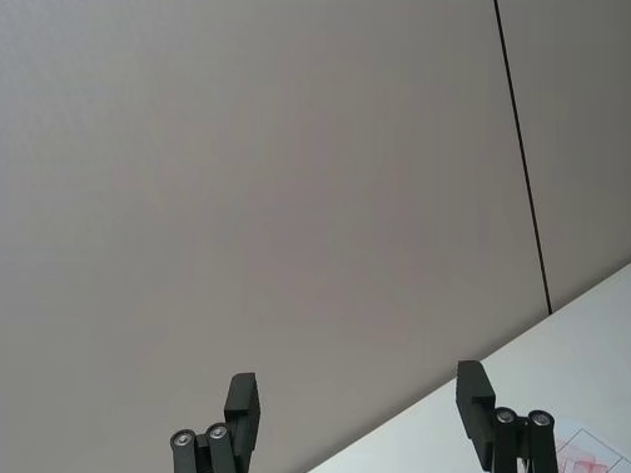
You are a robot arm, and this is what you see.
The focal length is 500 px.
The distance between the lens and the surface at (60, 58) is 309 millimetres.
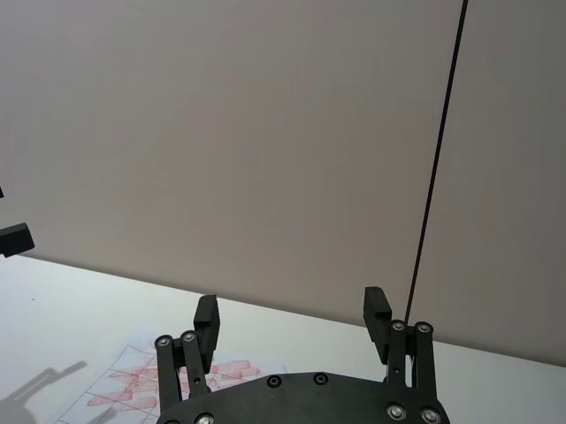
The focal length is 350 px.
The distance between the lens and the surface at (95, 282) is 547 millimetres.
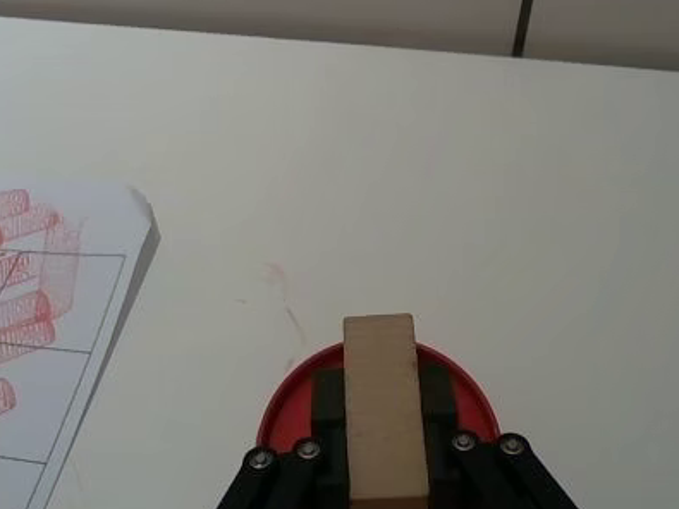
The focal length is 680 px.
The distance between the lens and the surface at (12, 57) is 293 millimetres.
